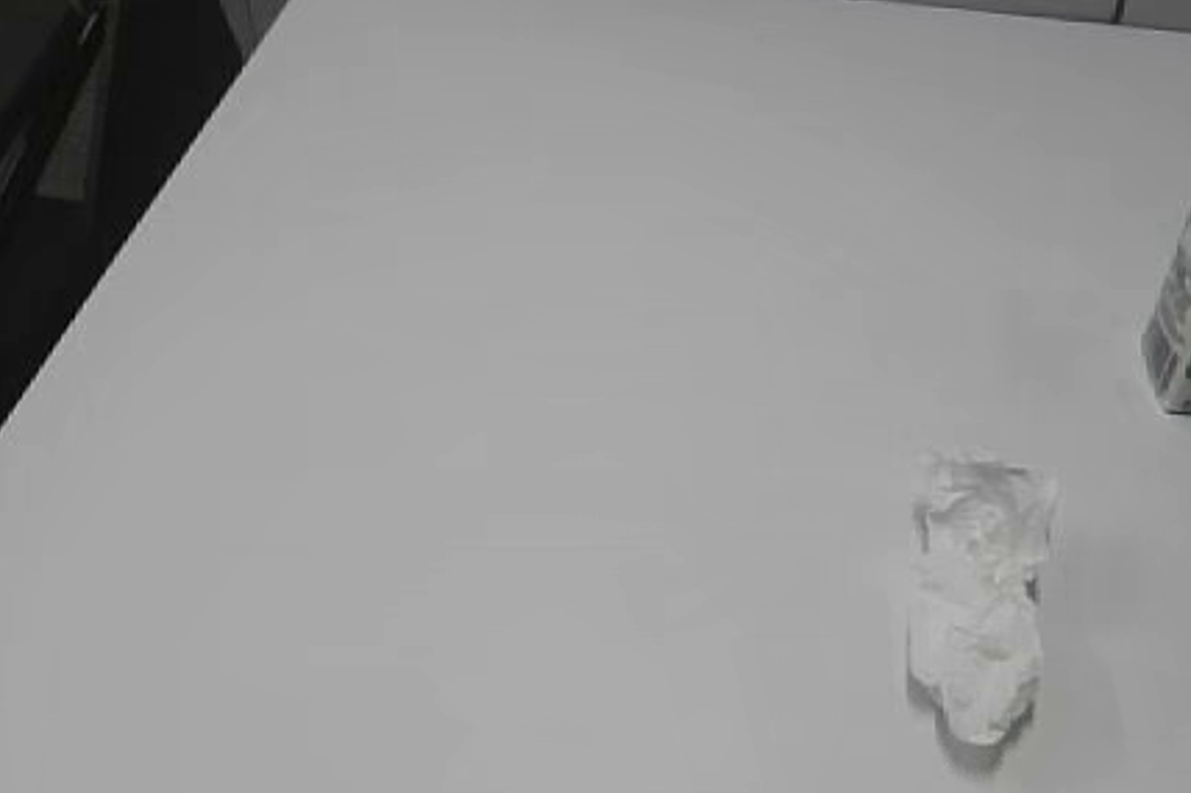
the tissue @ (x=983, y=505) width estimate (millimetres)	33
depth at the tissue @ (x=983, y=505) (millimetres)	409
